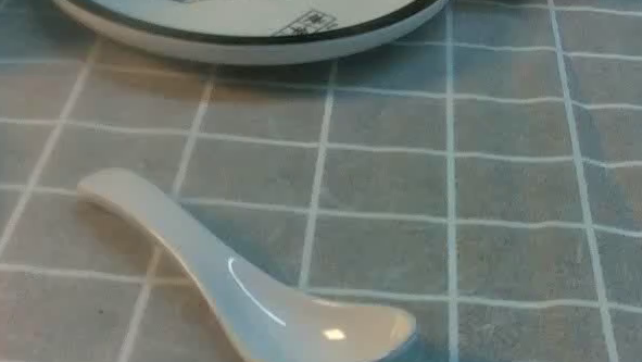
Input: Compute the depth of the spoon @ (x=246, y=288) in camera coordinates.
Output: ~29.8 centimetres.
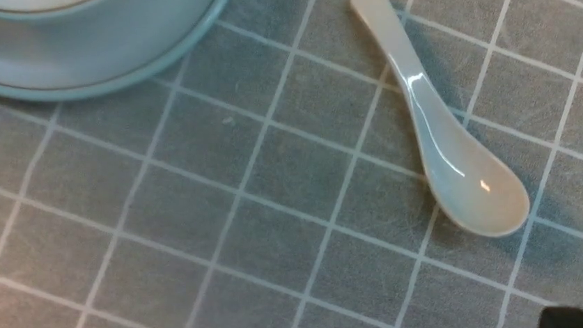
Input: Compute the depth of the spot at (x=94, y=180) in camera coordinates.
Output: ~32.2 centimetres.
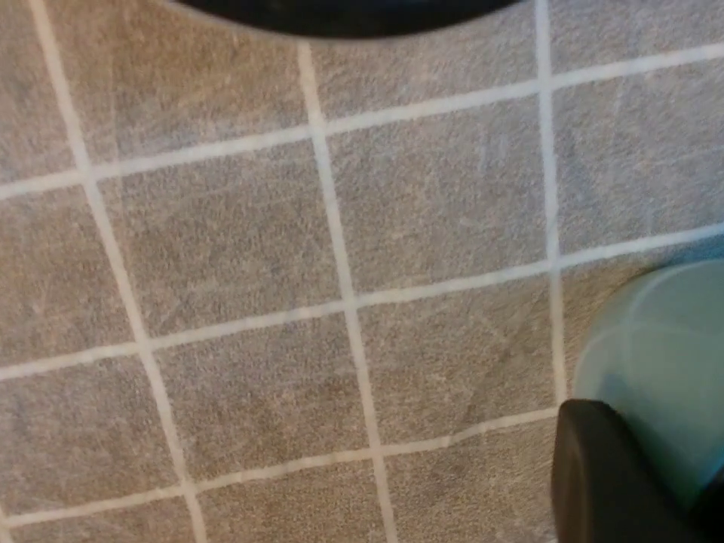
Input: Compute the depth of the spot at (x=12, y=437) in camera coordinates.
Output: ~16.3 centimetres.
